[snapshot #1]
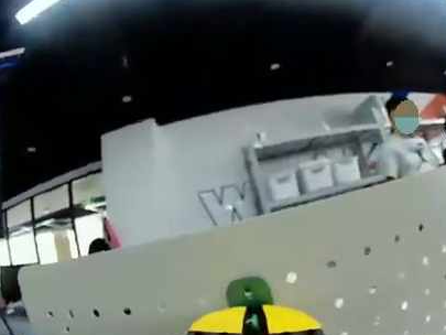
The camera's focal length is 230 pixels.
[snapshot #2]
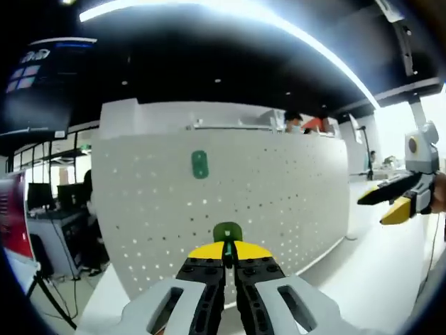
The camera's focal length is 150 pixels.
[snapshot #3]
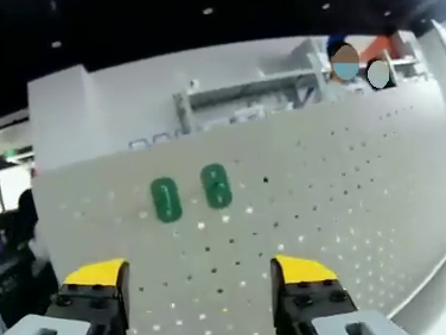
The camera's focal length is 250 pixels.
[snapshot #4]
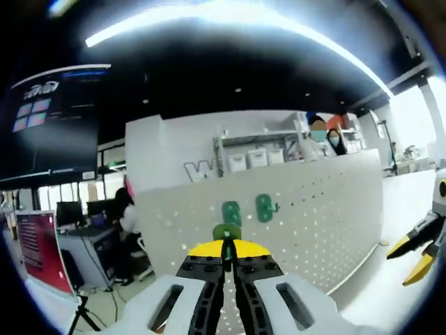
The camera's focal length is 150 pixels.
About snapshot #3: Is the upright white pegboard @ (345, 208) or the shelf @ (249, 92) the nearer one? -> The upright white pegboard
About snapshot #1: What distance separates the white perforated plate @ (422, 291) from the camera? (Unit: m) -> 0.10 m
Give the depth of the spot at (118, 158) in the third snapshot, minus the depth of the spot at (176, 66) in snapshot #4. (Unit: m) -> -1.34 m
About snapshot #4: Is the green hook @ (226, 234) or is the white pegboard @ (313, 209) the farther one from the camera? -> The white pegboard
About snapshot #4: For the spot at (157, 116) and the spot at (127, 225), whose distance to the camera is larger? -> The spot at (157, 116)
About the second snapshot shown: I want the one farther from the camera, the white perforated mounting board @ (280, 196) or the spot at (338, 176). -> The spot at (338, 176)
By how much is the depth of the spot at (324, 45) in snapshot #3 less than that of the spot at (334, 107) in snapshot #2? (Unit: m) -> 0.58 m
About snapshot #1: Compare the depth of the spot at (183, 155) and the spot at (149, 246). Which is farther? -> The spot at (183, 155)
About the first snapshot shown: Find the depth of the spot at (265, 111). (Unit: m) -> 2.79 m
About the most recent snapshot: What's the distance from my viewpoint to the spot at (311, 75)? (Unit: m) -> 1.97 m
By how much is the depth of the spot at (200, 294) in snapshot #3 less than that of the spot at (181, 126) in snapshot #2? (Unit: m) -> 2.39 m
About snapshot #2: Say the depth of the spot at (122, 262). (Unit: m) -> 0.18 m
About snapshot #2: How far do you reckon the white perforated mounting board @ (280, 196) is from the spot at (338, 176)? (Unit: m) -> 0.27 m
